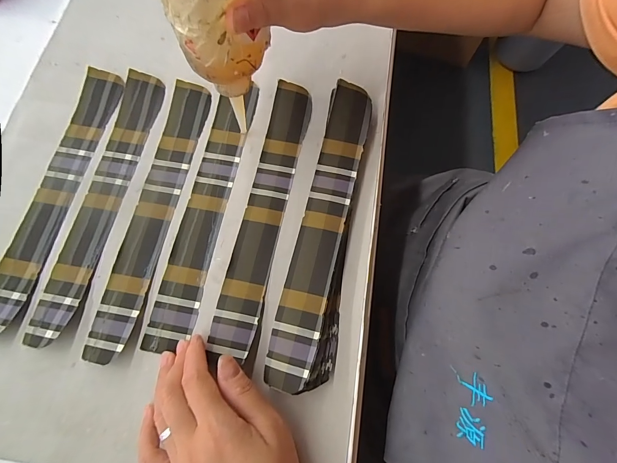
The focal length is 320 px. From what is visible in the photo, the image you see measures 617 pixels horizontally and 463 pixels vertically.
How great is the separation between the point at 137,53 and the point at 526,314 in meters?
0.41

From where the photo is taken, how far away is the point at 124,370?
24.8 cm

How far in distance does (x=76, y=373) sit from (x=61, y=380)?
0.01 meters

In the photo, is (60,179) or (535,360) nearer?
(535,360)

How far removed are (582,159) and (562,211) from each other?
0.100 feet

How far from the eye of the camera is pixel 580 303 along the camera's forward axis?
15.8 centimetres

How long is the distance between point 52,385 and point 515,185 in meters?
0.36

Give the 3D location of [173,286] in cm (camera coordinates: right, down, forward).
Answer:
(-11.3, 4.6, 26.7)

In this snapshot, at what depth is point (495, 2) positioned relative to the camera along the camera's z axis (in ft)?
0.88

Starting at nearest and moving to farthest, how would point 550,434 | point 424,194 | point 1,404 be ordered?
1. point 550,434
2. point 1,404
3. point 424,194

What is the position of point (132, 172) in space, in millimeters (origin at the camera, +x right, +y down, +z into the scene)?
(-164, -55, 298)

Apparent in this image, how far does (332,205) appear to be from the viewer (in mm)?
269

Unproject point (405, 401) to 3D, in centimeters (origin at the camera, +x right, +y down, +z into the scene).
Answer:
(6.9, 12.1, 22.7)

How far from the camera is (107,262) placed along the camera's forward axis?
0.27 m

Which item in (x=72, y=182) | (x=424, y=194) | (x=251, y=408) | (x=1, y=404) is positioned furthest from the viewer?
(x=424, y=194)

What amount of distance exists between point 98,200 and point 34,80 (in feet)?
0.52

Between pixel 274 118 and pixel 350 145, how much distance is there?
0.273 feet

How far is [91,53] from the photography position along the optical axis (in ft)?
1.11

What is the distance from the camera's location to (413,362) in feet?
0.76

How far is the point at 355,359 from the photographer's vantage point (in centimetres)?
24.5

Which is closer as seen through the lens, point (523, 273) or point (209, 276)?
point (523, 273)

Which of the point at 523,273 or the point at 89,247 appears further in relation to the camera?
the point at 89,247

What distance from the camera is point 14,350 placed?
24.8cm
